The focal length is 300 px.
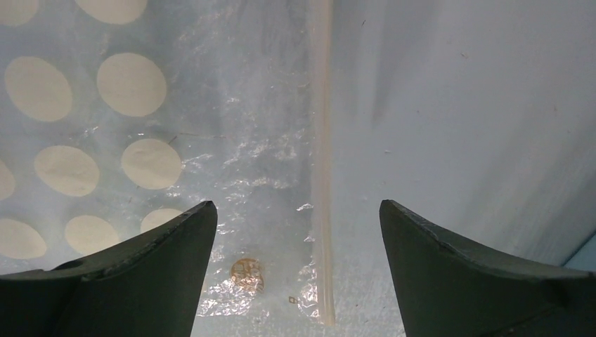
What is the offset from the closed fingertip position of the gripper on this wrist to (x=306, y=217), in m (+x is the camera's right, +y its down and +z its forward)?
(0.006, 0.011, 0.039)

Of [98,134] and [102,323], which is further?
[98,134]

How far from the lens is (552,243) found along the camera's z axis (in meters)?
0.220

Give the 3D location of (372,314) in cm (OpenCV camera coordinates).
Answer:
(5.5, 11.0, 22.8)

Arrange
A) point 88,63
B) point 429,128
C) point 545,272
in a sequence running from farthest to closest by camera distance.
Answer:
point 429,128
point 88,63
point 545,272

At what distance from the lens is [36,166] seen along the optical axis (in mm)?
158

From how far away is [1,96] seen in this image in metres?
0.143

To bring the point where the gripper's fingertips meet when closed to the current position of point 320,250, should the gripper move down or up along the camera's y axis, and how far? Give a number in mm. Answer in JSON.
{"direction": "down", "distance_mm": 35}

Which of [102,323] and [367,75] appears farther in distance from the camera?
[367,75]

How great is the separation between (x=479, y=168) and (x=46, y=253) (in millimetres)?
269

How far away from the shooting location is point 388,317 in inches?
9.12

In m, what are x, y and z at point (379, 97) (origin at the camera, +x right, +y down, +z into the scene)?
(0.043, -0.039, 0.164)

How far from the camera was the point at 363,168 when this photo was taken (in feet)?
0.588

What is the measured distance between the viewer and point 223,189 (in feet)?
0.573

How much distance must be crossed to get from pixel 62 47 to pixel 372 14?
14.7cm

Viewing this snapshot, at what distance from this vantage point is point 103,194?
0.167 meters

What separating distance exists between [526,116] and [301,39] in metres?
0.141

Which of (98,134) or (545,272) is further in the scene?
(98,134)

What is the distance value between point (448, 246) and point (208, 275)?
0.158m

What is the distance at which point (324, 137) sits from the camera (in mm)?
169

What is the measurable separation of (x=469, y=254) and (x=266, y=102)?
0.379ft

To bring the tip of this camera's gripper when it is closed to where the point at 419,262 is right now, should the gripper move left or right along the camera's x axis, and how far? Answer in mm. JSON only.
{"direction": "right", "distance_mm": 41}

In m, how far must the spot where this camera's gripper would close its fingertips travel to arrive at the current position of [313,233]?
0.050

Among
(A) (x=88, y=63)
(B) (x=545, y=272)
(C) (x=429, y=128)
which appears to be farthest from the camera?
(C) (x=429, y=128)

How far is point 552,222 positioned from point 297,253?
182 millimetres

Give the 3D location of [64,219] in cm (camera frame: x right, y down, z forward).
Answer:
(-13.5, 2.9, 17.1)

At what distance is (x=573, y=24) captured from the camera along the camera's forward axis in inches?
6.31
